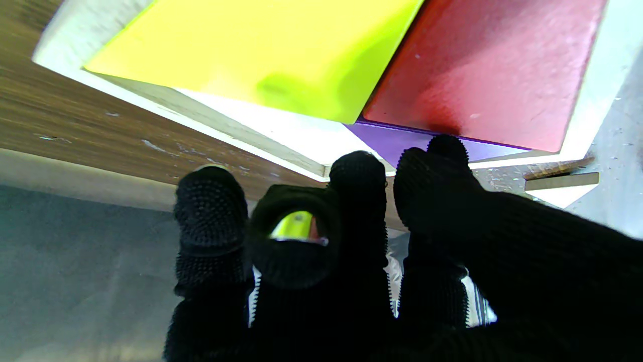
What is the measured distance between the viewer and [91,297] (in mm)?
280

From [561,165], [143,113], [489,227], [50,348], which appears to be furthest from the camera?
[50,348]

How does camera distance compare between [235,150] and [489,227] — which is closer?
[489,227]

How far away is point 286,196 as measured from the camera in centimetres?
7.7

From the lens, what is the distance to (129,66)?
0.086 m

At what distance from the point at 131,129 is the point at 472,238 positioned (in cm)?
19.3

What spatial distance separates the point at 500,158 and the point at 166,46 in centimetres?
14.6

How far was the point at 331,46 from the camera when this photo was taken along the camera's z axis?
0.071 metres

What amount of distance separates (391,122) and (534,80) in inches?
1.78

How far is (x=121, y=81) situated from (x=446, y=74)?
0.364ft

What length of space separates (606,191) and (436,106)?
228 mm

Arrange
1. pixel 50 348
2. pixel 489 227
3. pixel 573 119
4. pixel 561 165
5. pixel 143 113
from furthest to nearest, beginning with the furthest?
1. pixel 50 348
2. pixel 561 165
3. pixel 143 113
4. pixel 573 119
5. pixel 489 227

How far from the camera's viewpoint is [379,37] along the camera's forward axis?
6.7cm

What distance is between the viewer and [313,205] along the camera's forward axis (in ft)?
0.250

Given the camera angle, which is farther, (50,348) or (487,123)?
(50,348)

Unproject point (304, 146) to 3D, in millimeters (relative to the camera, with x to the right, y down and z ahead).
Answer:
(-15, -20, 173)

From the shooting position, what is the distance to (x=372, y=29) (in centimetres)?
6.5

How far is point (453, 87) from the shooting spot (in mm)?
83

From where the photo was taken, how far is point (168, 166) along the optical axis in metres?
0.247

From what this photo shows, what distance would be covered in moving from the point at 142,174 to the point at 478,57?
321 millimetres

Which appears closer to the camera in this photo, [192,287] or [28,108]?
[192,287]

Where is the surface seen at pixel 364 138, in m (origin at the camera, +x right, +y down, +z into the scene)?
(0.016, -0.018, 0.121)

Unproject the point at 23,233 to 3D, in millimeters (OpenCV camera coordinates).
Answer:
(-288, 51, 254)
